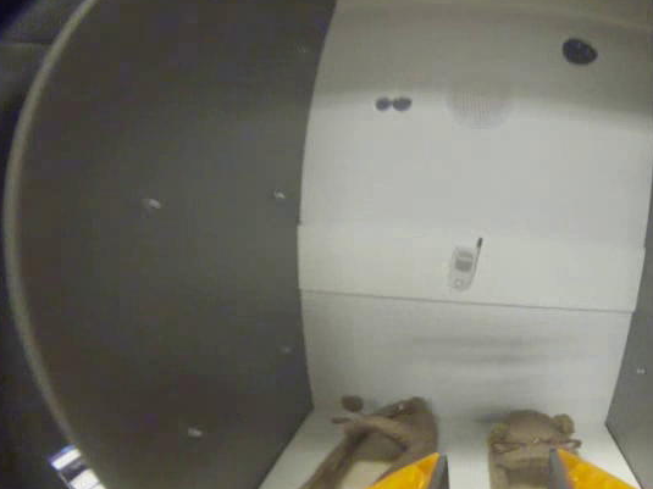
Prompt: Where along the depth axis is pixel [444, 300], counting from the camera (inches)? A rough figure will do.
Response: Depth: 14in.

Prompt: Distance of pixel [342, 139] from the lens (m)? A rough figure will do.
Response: Roughly 0.39m from the viewpoint.

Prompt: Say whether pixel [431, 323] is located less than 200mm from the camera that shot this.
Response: no

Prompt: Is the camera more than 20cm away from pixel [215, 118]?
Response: yes

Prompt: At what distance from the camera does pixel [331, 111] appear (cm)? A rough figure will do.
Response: Roughly 39cm.

